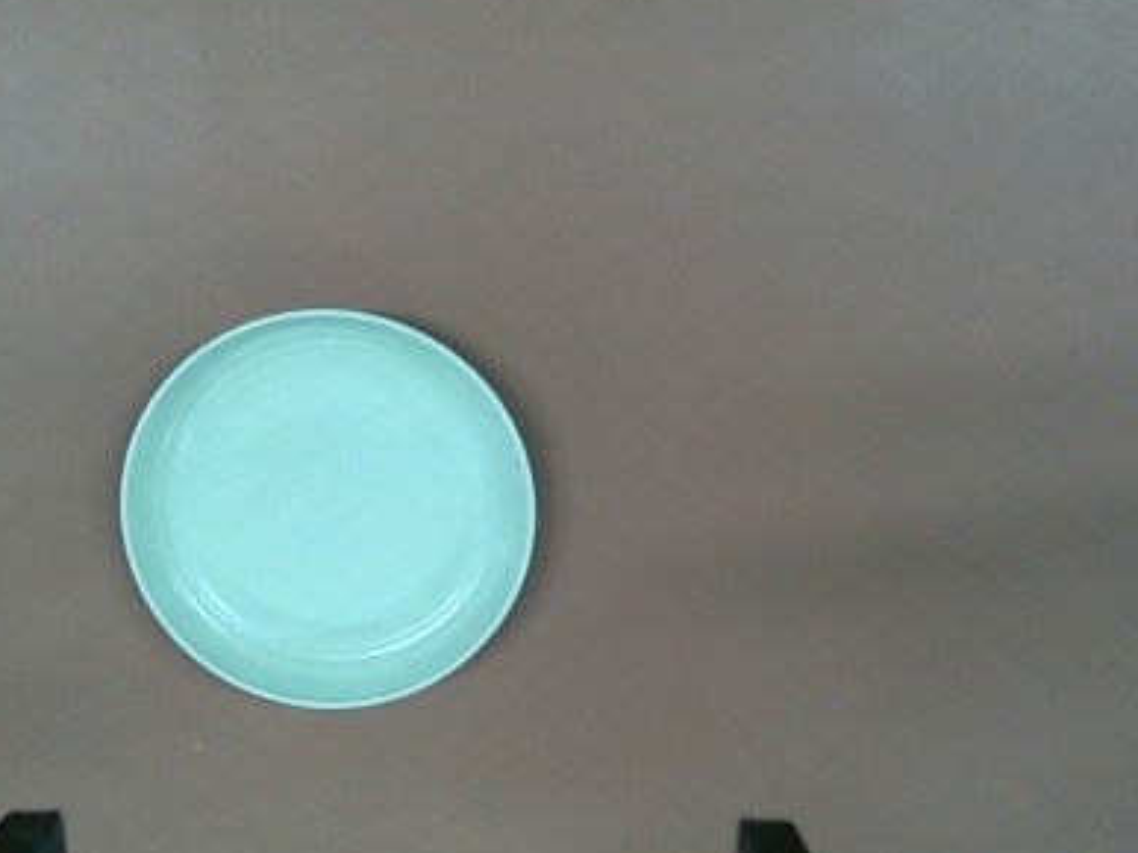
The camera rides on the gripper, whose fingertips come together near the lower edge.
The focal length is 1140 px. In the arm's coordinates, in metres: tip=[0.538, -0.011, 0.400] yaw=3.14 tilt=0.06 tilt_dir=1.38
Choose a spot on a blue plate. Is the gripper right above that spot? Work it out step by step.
Blue plate: at (324, 486)
Spot straight below the gripper: (465, 410)
Gap right in the image ≈ -0.071 m
Gap up in the image ≈ -0.039 m
Image right, in the arm's axes = (cos(yaw), sin(yaw)) = (cos(3.14), sin(3.14)) = (-1.000, 0.002)
Image up, in the arm's axes = (-sin(yaw), cos(yaw)) = (-0.002, -1.000)
Move = gap right × image right + gap up × image up = -0.071 × (-1.000, 0.002) + (-0.039) × (-0.002, -1.000) = (0.071, 0.039) m
New position = tip + move = (0.538, -0.011) + (0.071, 0.039) = (0.609, 0.028) m
Distance to move = √(0.071² + 0.039²) = 0.081 m
Lined up (within 0.02 m)? 0.081 ≥ 0.02, so no
